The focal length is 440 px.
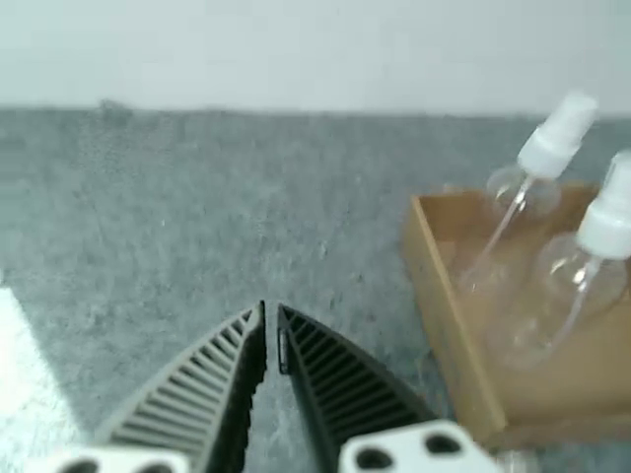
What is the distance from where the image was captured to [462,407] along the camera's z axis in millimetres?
229

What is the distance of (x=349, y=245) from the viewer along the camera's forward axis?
322mm

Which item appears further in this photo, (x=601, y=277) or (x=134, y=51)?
(x=134, y=51)

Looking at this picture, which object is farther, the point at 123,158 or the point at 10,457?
the point at 123,158

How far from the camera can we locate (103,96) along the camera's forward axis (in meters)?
0.419

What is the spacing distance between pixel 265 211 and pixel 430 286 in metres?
0.143

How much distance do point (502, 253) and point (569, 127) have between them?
13.2 centimetres

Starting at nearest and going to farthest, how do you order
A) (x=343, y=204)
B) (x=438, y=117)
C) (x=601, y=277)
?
(x=601, y=277) < (x=343, y=204) < (x=438, y=117)

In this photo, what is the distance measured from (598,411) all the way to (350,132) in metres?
0.286

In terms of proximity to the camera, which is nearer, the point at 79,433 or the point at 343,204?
the point at 79,433

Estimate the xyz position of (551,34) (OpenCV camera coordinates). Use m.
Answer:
(0.204, -0.176, 0.386)

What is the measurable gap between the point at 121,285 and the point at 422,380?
0.199 metres

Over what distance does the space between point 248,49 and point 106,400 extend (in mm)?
298

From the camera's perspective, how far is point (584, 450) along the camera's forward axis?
0.773 feet

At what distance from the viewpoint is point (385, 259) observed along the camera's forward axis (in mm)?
315

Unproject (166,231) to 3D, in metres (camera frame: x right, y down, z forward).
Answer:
(-0.109, -0.005, 0.326)

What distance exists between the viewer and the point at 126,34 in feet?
1.246

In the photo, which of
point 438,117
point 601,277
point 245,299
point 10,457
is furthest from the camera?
point 438,117

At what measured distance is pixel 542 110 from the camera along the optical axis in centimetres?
44.1

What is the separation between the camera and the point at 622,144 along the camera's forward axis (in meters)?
0.422

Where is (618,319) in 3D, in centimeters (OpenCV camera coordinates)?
(19.5, 5.2, 28.7)

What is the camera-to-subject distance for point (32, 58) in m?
0.392

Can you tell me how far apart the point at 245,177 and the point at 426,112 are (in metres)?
0.195
